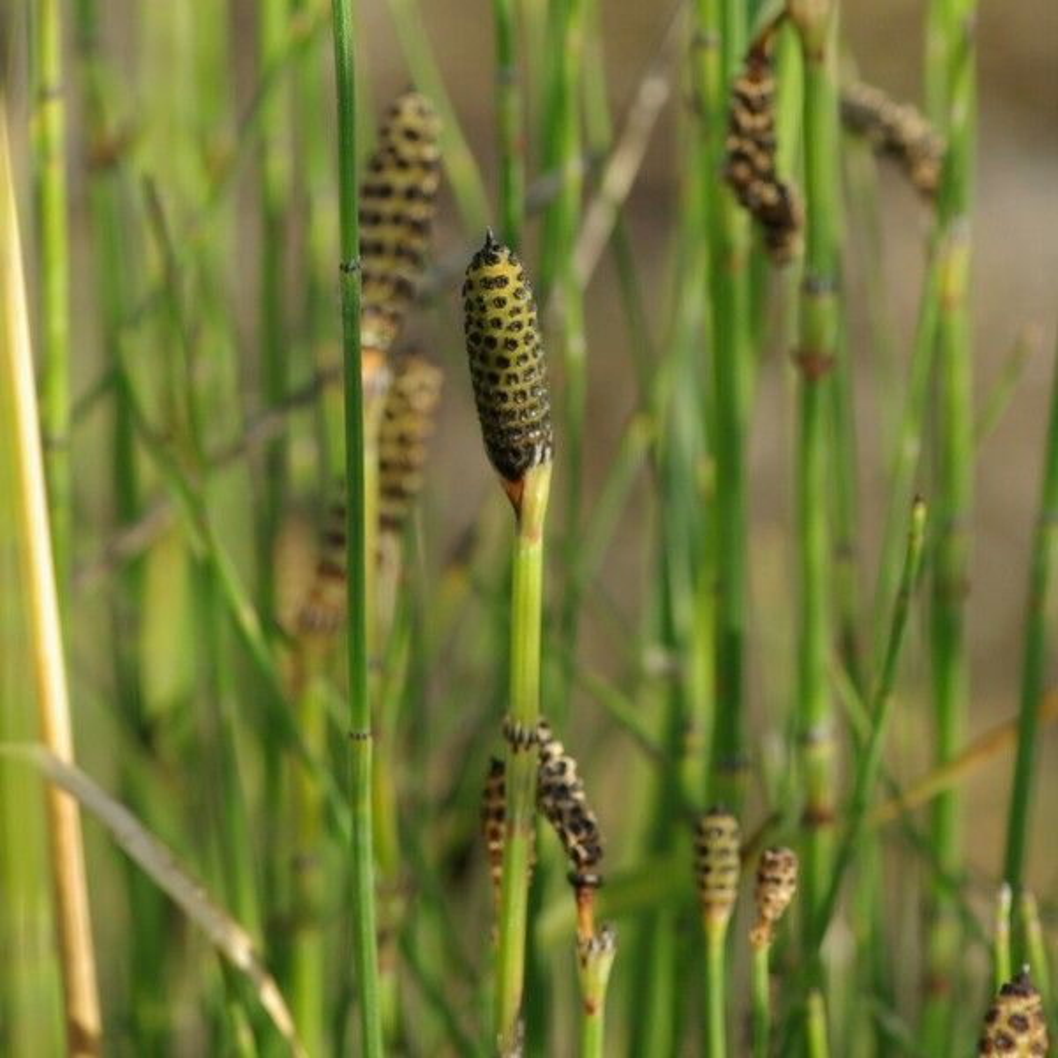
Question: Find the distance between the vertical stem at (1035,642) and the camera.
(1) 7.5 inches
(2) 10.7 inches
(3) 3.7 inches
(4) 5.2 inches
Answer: (2) 10.7 inches

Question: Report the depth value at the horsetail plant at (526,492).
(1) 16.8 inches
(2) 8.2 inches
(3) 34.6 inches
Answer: (2) 8.2 inches

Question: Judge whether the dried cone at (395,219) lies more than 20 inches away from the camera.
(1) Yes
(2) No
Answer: (2) No

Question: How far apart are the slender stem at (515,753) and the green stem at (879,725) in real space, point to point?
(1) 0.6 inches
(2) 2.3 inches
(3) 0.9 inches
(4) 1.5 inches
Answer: (4) 1.5 inches

